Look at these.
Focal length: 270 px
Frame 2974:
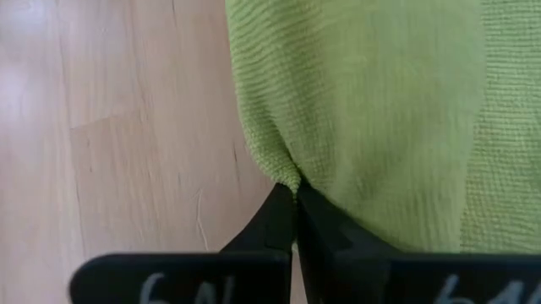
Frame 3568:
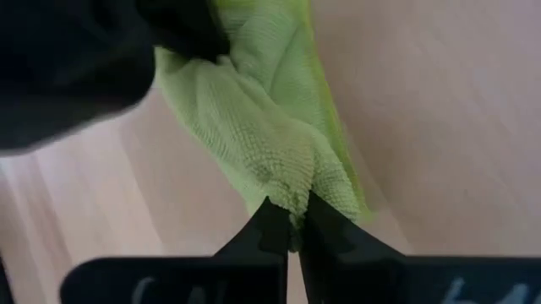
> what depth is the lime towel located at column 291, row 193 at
4 inches
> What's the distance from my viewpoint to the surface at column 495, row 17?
5 inches
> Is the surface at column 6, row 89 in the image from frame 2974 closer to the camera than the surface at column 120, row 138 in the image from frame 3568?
yes
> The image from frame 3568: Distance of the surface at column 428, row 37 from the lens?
5 inches
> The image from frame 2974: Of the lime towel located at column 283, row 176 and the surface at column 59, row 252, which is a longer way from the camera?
the surface at column 59, row 252
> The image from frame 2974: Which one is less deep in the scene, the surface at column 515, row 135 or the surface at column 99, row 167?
the surface at column 515, row 135
